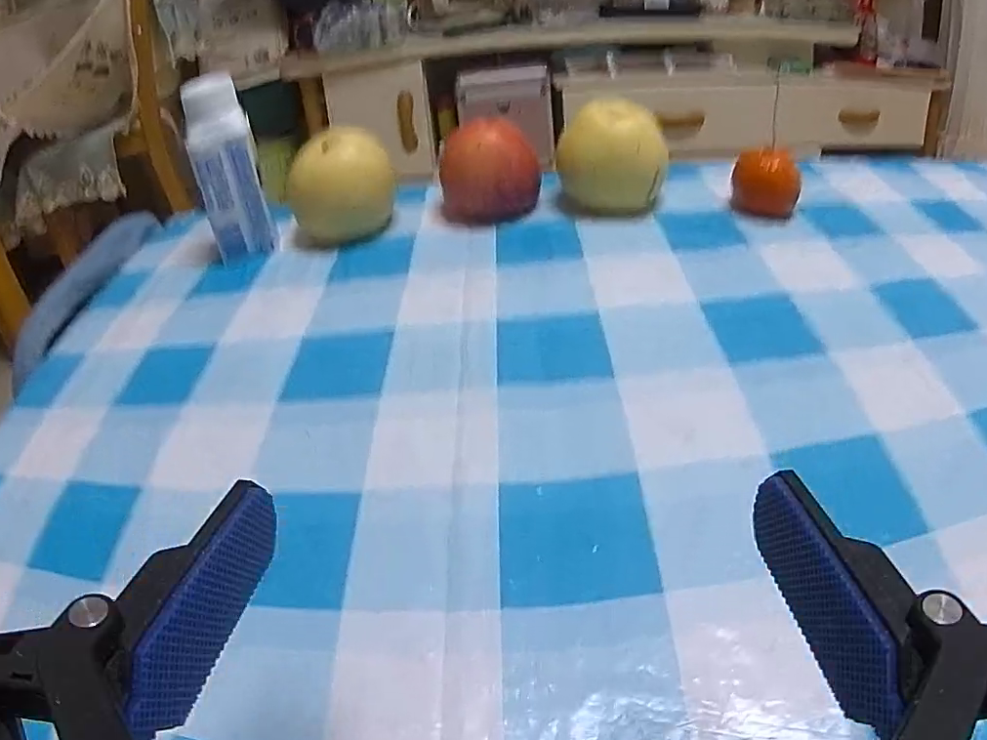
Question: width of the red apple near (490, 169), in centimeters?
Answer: 7.1 cm

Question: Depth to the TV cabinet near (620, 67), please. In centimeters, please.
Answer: 132.8 cm

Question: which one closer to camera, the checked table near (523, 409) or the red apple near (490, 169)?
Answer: The checked table

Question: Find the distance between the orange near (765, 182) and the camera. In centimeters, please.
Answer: 37.9 cm

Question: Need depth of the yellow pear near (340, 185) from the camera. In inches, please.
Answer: 15.2 in

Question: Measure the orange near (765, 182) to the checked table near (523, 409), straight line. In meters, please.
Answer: 0.244 m

